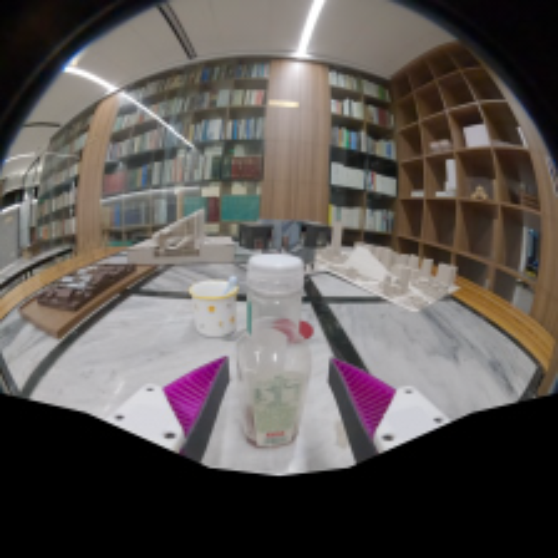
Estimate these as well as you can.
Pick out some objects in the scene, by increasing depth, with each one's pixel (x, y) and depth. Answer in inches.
1. clear plastic bottle: [275, 282], 5.9 in
2. clear plastic bottle: [275, 359], 6.2 in
3. white paper cup: [215, 315], 15.3 in
4. red round object: [305, 327], 18.3 in
5. white architectural model: [407, 282], 26.6 in
6. white architectural model: [180, 242], 37.5 in
7. wooden bookshelf: [217, 108], 75.3 in
8. wooden bookshelf: [362, 118], 78.7 in
9. book: [212, 203], 89.9 in
10. book: [245, 208], 90.8 in

